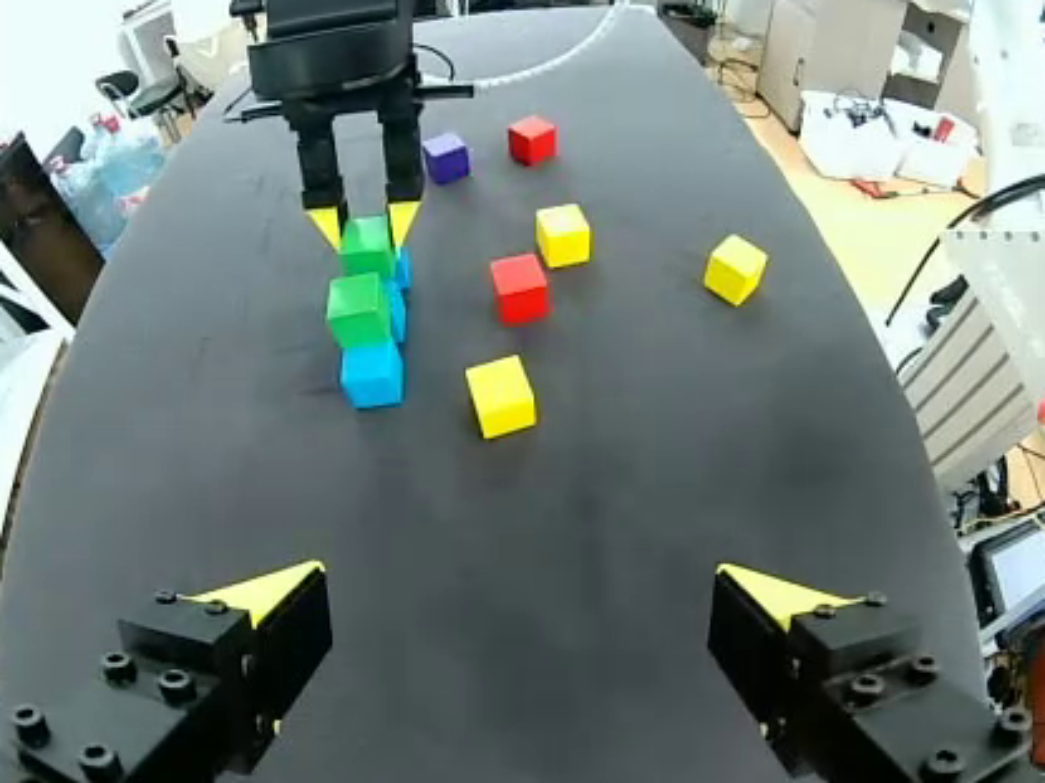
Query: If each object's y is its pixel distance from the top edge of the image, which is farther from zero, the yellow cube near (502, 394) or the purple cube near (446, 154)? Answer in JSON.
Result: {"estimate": "the yellow cube"}
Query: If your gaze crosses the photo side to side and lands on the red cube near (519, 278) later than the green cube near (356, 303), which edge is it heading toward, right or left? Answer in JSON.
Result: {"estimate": "right"}
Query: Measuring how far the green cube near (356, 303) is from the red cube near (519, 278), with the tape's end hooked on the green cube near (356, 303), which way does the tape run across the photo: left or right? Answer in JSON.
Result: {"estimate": "right"}
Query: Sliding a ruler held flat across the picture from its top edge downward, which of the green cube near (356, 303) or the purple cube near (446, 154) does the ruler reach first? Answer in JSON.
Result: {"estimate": "the purple cube"}
